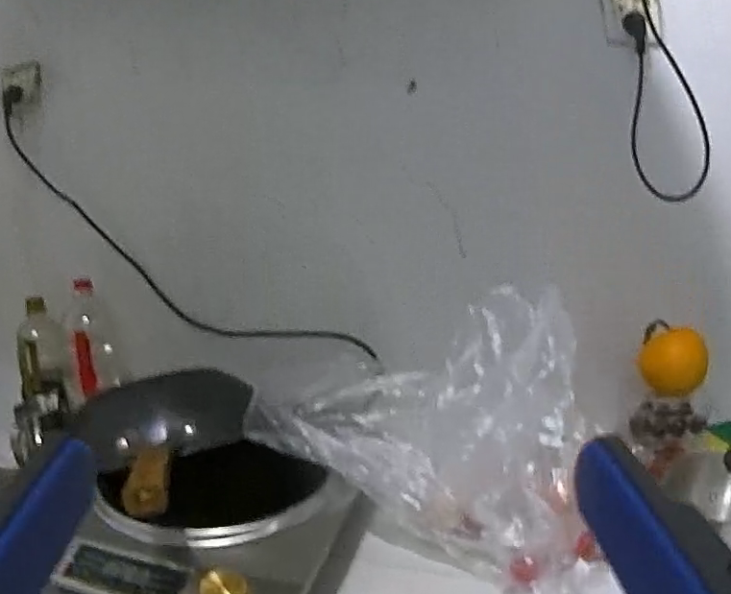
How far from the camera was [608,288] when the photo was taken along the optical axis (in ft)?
2.615

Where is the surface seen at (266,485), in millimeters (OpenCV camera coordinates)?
(-101, 198, 589)

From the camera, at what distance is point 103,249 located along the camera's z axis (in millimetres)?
892

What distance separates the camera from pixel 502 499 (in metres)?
0.548

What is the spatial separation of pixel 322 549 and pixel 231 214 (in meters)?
0.527

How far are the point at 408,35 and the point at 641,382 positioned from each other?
0.611m

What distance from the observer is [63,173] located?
2.894 ft

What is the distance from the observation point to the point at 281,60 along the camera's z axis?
31.81 inches

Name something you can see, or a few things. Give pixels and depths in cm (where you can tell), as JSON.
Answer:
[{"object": "dark wok", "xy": [228, 482], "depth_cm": 58.7}, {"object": "crumpled clear bag", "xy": [477, 415]}, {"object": "steel cooker", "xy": [189, 578], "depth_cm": 45.4}]

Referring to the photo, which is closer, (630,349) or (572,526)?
(572,526)

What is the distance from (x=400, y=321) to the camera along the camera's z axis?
846 millimetres

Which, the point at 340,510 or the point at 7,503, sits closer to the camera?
the point at 7,503

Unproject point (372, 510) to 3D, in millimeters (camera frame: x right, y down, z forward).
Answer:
(11, 269, 707)

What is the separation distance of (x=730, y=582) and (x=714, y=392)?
882 mm

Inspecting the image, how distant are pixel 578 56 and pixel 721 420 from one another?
1.967ft

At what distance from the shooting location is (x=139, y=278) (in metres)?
0.891

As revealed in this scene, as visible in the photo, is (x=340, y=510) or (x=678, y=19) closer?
(x=340, y=510)

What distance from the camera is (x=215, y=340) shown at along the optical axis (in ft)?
2.913
